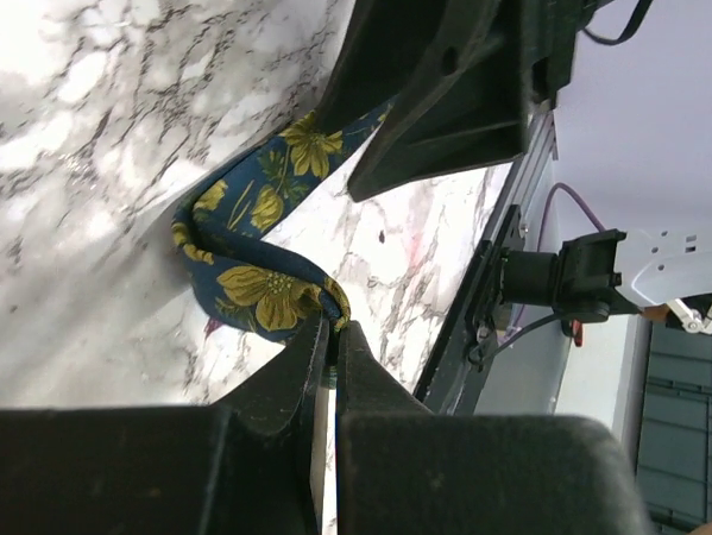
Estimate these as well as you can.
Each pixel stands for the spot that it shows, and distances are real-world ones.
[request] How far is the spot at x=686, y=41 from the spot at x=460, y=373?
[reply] I'd say 49.0 cm.
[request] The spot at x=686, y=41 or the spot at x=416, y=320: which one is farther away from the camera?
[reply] The spot at x=686, y=41.
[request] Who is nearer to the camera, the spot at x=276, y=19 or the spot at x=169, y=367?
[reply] I'd say the spot at x=169, y=367.
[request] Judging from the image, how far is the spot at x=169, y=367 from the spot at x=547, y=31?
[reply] approx 19.0 cm
